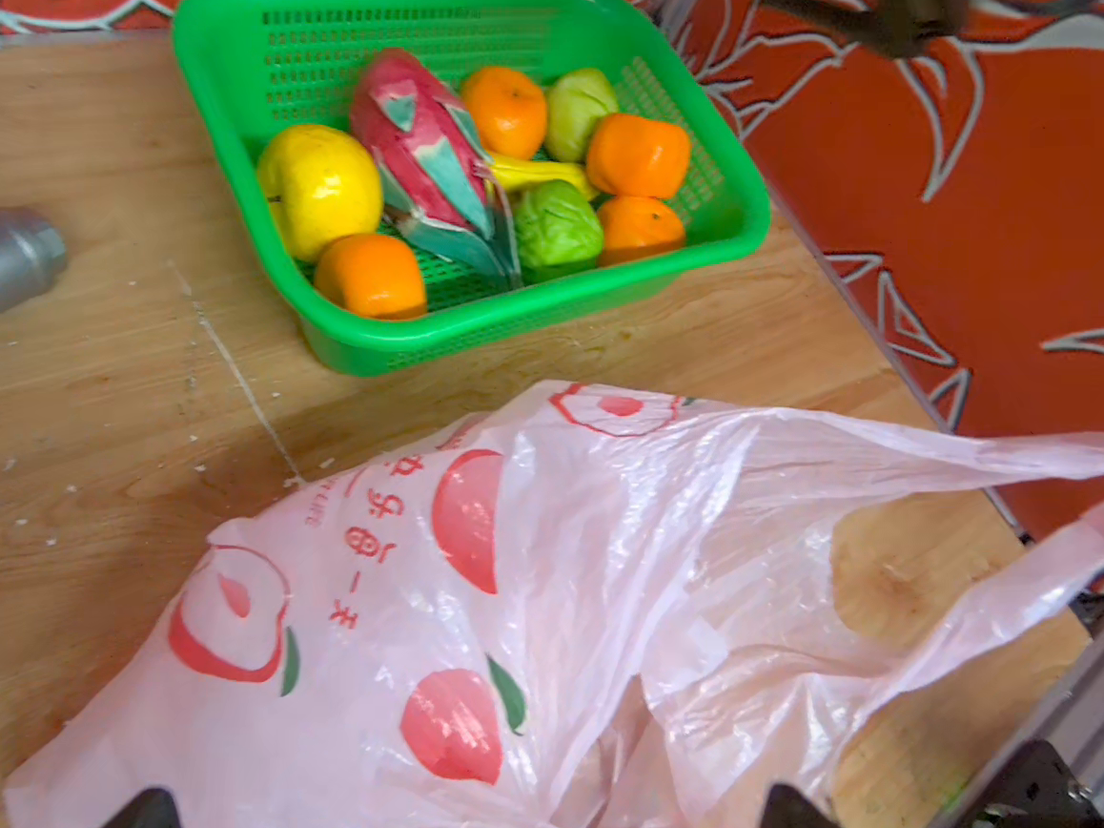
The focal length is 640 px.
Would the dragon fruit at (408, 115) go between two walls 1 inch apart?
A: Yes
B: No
B: No

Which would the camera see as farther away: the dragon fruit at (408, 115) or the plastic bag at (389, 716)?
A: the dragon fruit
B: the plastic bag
A: the dragon fruit

